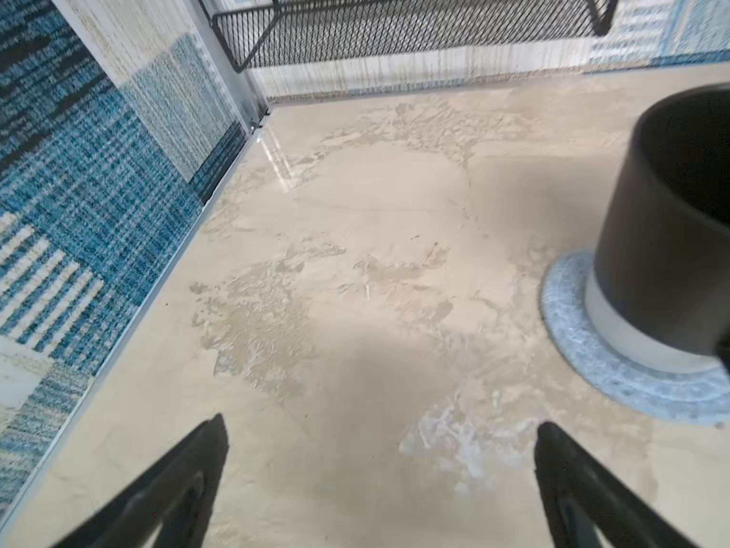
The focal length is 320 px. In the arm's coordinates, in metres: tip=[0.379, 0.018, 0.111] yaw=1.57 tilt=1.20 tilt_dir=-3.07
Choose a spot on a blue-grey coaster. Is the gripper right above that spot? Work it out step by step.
Blue-grey coaster: pixel (698, 396)
Where the gripper would land: (408, 491)
Gap right in the picture ≈ 0.146 m
Gap up in the picture ≈ 0.031 m
Picture right, in the arm's axes = (cos(yaw), sin(yaw)) = (cos(1.57), sin(1.57)) = (0.001, 1.000)
Picture up, in the arm's axes = (-sin(yaw), cos(yaw)) = (-1.000, 0.001)
Move = gap right × picture right + gap up × picture up = 0.146 × (0.001, 1.000) + 0.031 × (-1.000, 0.001) = (-0.031, 0.146) m
Target = tip + move = (0.379, 0.018) + (-0.031, 0.146) = (0.348, 0.164) m
Length of the move = √((-0.031)² + 0.146²) = 0.149 m
Lined up (within 0.02 m)? 0.149 ≥ 0.02, so no
